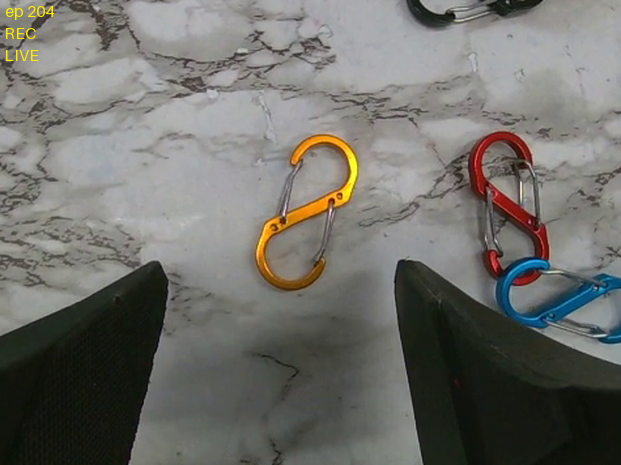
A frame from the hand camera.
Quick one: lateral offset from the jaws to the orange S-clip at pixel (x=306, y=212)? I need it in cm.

right by 0.8 centimetres

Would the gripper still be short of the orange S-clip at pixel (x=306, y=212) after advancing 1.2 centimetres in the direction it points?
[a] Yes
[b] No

a

